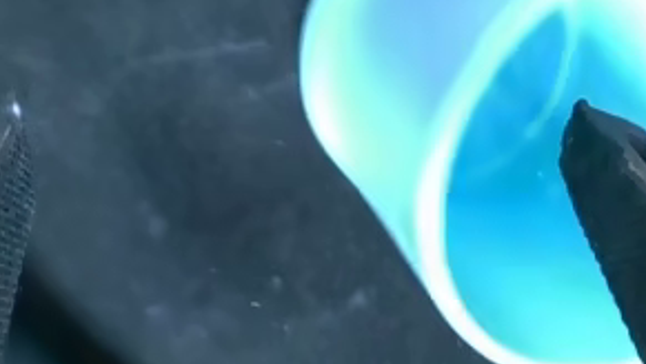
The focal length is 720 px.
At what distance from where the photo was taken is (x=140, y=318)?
20.9cm

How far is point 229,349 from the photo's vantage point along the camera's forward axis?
0.224 metres

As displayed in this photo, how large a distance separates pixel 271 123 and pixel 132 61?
0.042m

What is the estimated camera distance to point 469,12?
4.38 inches

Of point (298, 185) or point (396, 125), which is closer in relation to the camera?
point (396, 125)

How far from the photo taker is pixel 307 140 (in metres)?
0.204

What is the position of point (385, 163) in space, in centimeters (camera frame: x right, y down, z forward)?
(1.0, -0.3, 12.3)

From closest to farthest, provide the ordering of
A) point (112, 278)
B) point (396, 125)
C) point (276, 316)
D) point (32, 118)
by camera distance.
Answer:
point (396, 125) < point (32, 118) < point (112, 278) < point (276, 316)

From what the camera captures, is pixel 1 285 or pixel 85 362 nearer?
pixel 1 285

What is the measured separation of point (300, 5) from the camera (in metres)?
0.187

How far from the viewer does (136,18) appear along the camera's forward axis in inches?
6.86

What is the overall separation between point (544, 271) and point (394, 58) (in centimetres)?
5.4

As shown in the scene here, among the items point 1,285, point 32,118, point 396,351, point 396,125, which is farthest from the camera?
point 396,351

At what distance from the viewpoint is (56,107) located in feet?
0.578

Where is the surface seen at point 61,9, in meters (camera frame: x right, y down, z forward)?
(-0.064, -0.042, 0.167)

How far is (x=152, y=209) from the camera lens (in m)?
0.196

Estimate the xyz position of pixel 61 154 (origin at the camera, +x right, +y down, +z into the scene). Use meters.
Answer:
(-0.069, -0.007, 0.181)

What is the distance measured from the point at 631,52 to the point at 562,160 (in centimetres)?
4.9

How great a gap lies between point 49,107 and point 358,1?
8.2cm

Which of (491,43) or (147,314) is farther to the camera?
(147,314)

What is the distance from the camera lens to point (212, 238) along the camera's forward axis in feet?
0.675
